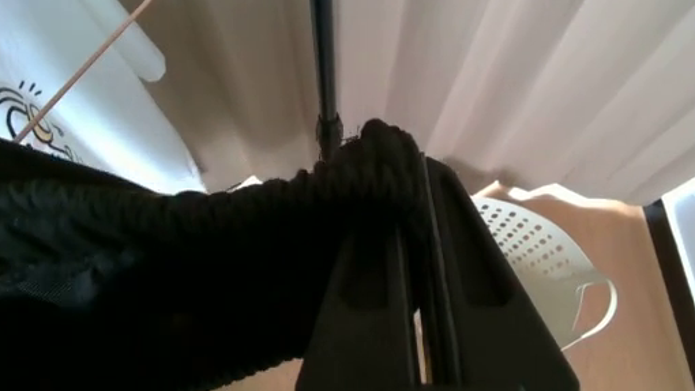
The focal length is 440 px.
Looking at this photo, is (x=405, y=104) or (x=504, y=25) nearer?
(x=504, y=25)

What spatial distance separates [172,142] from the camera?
88.3 centimetres

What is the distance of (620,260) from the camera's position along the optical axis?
4.442 ft

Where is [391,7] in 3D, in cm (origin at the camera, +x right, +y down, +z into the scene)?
(7.8, -32.5, 75.9)

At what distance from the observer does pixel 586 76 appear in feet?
2.83

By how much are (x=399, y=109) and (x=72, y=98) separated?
0.64 metres

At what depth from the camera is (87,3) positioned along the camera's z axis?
58.6 cm

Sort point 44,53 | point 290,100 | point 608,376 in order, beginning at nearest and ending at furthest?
point 44,53 < point 290,100 < point 608,376

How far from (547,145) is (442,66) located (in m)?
0.46

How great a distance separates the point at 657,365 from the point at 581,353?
0.734 ft

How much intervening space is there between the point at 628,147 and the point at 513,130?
0.36 m

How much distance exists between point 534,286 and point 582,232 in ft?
1.15

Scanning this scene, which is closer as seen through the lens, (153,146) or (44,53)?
(44,53)

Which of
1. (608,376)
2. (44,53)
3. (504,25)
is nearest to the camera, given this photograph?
(44,53)

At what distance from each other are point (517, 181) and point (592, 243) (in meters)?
0.33

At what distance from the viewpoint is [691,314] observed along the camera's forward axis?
1.21 m

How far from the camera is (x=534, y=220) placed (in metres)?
1.08

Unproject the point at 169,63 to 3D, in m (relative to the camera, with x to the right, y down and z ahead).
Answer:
(-0.329, -0.247, 0.847)

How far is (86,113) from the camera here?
2.337 feet

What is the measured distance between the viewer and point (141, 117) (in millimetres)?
783

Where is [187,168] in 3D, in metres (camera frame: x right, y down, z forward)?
(-0.336, -0.058, 0.967)

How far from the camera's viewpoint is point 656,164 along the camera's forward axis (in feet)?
3.90

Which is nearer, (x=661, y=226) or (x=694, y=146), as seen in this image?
(x=694, y=146)
